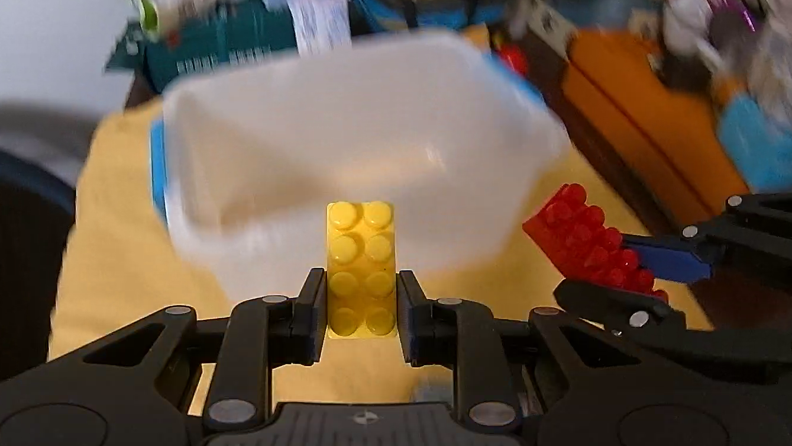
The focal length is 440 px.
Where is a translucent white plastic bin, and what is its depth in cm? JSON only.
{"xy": [415, 122], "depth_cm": 43.3}
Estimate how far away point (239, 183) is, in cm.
40.3
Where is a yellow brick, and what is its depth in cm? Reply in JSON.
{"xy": [359, 231], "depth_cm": 13.4}
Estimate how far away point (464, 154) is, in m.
0.42
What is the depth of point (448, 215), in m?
0.29
